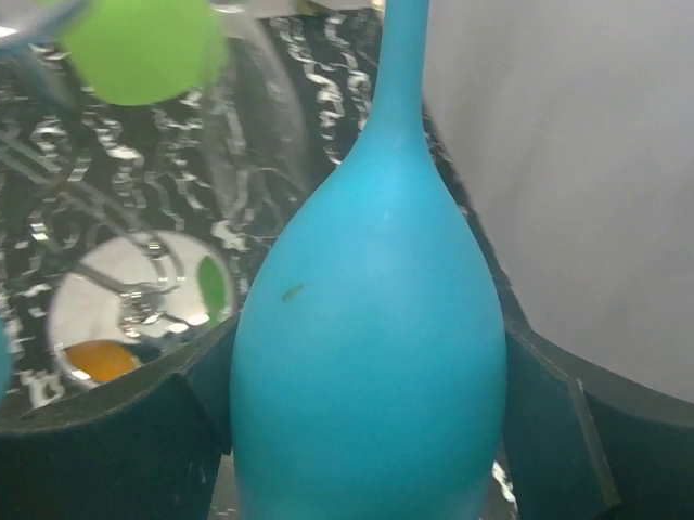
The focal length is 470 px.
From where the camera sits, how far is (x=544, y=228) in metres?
0.358

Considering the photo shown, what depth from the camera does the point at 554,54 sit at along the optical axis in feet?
0.982

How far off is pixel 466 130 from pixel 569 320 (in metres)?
0.203

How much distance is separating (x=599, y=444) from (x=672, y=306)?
237 millimetres

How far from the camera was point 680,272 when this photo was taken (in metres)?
0.247

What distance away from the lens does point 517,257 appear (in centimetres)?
41.0

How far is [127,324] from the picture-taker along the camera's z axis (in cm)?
37.2

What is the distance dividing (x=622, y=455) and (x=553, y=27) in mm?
307

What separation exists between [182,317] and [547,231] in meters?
0.294

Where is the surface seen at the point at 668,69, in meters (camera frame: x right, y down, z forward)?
(0.162, -0.096, 0.226)

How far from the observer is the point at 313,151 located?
489mm

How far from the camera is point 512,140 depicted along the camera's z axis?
37.0 centimetres

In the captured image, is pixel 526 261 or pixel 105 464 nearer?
pixel 105 464

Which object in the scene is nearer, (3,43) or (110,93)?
(110,93)

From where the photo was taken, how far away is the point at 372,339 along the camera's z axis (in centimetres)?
9.2

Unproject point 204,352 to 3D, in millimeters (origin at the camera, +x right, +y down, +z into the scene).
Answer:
(-32, 21, 109)

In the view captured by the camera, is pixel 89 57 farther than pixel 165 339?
No

